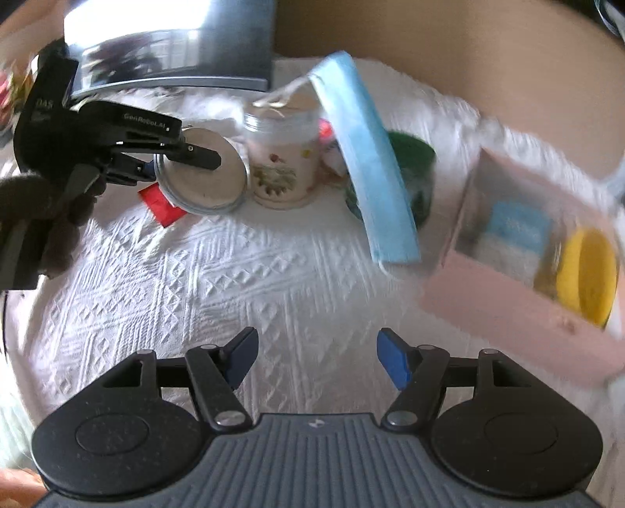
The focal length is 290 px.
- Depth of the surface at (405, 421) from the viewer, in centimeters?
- 5.4 centimeters.
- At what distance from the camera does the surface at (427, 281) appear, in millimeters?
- 219 millimeters.
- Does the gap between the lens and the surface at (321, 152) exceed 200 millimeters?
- Yes.
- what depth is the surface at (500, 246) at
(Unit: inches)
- 7.8 inches.
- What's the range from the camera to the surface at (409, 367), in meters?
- 0.085 meters.
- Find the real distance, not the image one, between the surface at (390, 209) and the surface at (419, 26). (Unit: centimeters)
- 29.2 centimeters.
